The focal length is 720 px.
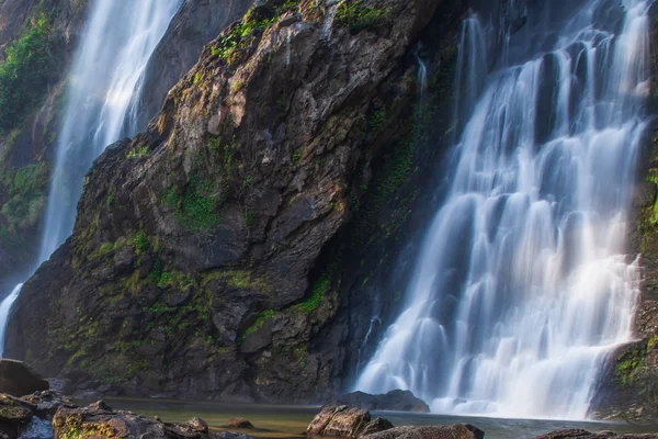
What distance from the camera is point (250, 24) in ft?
84.5

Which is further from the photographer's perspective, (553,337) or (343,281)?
(343,281)

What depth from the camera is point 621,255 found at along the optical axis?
61.0 ft

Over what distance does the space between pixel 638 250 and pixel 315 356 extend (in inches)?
385

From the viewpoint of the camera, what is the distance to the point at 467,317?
20297 mm

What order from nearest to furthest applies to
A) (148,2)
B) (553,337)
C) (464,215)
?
(553,337) → (464,215) → (148,2)

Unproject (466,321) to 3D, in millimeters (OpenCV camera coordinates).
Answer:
(3843, 2832, 20219)

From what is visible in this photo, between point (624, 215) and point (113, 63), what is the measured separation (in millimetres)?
29005

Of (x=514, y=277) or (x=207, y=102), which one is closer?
(x=514, y=277)

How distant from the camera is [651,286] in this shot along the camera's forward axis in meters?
17.2

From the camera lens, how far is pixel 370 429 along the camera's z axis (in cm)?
1207

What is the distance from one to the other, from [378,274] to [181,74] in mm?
15476

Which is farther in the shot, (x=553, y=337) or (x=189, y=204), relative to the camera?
(x=189, y=204)

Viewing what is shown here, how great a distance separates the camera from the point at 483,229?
21688mm

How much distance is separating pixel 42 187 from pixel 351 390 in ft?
79.3

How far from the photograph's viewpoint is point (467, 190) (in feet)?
75.9

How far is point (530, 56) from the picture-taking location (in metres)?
24.9

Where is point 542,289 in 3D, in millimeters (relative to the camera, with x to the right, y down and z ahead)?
(5725, 1869, 19438)

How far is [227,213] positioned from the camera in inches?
960

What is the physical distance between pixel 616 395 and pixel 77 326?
60.5ft

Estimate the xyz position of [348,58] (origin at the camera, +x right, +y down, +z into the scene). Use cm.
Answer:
(62, -518, 2334)

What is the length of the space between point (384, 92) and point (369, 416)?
522 inches

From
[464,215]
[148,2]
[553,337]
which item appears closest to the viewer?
[553,337]
